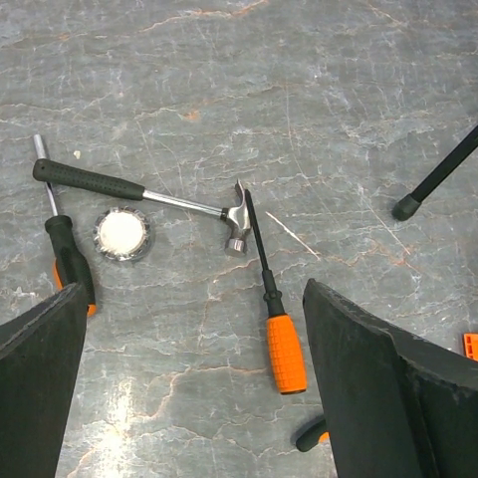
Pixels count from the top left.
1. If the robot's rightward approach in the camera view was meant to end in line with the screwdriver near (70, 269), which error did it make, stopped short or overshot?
overshot
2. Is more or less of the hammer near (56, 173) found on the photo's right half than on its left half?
less
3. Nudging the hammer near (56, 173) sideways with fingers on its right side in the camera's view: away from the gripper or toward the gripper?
away from the gripper
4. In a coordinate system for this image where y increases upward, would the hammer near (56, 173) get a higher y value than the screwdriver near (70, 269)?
yes
